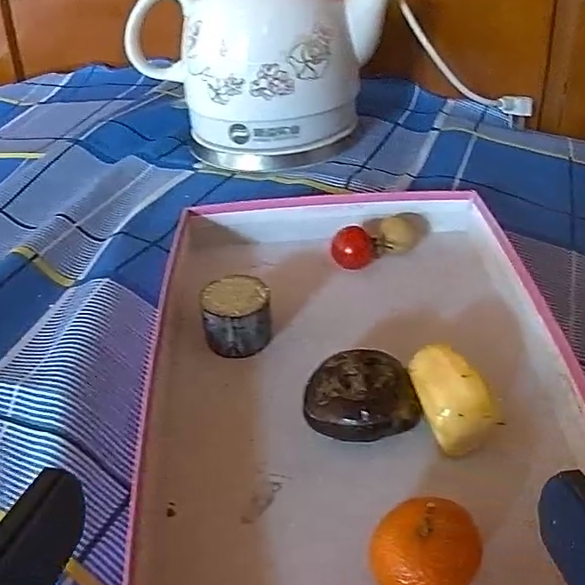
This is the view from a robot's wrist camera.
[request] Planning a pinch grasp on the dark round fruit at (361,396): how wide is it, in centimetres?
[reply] 4.7
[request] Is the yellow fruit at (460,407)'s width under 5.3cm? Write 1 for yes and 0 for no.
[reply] 1
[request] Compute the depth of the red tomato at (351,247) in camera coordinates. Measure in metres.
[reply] 0.309
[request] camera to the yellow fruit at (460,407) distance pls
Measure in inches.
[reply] 8.3
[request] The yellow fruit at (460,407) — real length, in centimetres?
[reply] 4.8
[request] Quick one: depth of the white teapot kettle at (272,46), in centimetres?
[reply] 36.8
